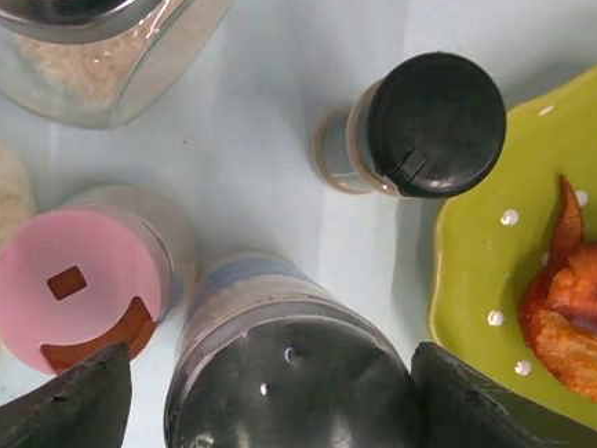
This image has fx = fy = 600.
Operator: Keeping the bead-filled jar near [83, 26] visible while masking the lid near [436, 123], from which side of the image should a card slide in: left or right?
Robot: right
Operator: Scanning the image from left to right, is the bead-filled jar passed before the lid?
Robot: yes
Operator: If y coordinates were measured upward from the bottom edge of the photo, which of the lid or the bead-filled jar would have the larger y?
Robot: the bead-filled jar
